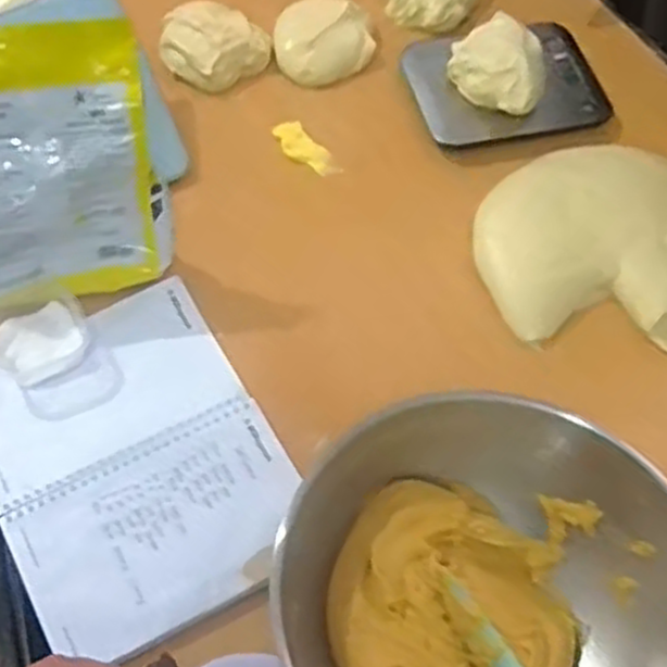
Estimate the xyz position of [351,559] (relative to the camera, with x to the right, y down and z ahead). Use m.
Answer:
(0.012, 0.152, 0.558)

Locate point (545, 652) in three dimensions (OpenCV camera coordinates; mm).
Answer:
(136, 206, 545)

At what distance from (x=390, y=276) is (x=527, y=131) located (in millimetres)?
181

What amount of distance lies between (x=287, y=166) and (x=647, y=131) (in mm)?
336

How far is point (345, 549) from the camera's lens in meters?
0.56

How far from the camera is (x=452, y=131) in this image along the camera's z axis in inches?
32.05

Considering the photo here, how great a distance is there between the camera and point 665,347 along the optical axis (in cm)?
71.7

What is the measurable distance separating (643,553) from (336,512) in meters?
0.20

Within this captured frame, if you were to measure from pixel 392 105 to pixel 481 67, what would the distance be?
0.293 ft

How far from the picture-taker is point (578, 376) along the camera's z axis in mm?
742

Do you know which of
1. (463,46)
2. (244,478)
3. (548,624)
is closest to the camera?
(548,624)

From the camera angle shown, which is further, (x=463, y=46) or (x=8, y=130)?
(x=463, y=46)

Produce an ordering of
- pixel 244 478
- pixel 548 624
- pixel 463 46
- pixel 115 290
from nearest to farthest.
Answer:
pixel 548 624
pixel 244 478
pixel 115 290
pixel 463 46

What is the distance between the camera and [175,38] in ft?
2.72

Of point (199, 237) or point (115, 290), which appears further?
point (199, 237)

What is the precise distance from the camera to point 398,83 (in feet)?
2.76

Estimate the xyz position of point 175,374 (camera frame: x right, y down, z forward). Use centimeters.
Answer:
(-12.6, 3.3, 65.8)

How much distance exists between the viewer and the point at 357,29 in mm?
843

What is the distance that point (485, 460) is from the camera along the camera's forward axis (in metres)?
0.59

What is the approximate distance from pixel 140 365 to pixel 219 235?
213mm

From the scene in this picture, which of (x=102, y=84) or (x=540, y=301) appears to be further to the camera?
(x=540, y=301)

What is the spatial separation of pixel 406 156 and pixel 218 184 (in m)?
0.18

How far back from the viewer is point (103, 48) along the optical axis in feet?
1.92
